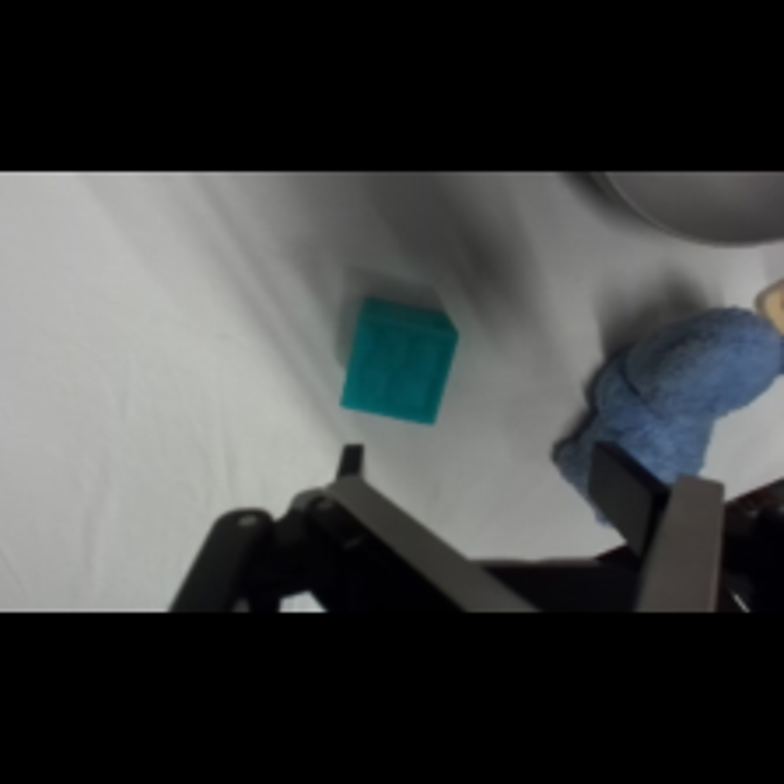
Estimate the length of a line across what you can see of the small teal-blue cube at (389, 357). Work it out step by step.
True size: about 5.3 cm
Endpoints: (353, 349), (445, 370)
Size in pixels = sqrt((445 - 353)^2 + (370 - 349)^2) = 94 px
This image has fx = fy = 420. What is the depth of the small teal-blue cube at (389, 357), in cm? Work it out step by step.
Depth = focal length * true size / size in pixels = 420 * 5.3 / 94 = 23.7 cm
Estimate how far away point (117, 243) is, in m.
0.254
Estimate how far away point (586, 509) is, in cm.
32.3
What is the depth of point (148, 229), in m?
0.251
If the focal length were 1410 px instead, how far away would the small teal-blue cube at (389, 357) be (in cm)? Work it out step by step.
Depth = focal length * true size / size in pixels = 1410 * 5.3 / 94 = 79.5 cm
